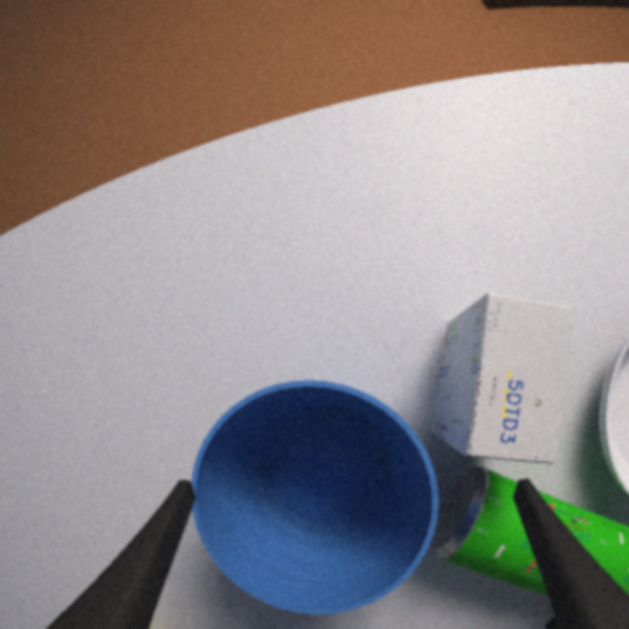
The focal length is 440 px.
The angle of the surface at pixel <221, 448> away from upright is 3°.
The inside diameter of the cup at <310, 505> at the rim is 9 centimeters.
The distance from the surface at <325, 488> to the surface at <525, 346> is 14 centimeters.
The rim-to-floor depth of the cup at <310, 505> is 8 centimeters.
